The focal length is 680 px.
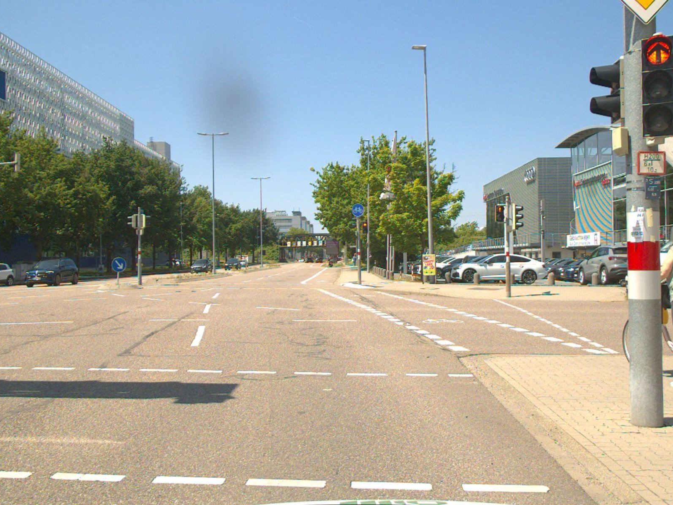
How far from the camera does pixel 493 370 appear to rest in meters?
8.67

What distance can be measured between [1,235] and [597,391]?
213ft

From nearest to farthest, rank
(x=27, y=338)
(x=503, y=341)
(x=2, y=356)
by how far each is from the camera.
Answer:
(x=2, y=356) < (x=503, y=341) < (x=27, y=338)

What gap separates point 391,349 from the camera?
10.5 meters

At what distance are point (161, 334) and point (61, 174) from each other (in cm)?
5642

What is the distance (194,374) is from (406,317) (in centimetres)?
760

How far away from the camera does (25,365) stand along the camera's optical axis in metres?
9.06

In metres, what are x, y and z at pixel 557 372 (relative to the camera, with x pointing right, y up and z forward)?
(2.75, -1.43, 8.40)

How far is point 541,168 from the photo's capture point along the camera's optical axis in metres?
75.0

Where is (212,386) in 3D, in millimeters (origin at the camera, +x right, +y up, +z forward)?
(-1383, -1419, 7628)

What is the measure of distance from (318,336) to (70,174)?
60.2 meters

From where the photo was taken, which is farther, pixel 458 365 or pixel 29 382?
pixel 458 365

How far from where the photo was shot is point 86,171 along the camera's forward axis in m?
77.0

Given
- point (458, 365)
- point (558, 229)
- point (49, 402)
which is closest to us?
point (49, 402)

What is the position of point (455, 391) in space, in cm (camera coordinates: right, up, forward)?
(131, -145, 744)

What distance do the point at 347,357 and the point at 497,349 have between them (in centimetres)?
247

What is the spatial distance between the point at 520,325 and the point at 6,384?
9.60 meters

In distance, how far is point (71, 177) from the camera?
2647 inches

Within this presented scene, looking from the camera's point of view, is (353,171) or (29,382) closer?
(29,382)

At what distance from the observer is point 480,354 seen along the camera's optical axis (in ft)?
32.9

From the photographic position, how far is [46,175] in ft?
190

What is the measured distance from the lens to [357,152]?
66076mm
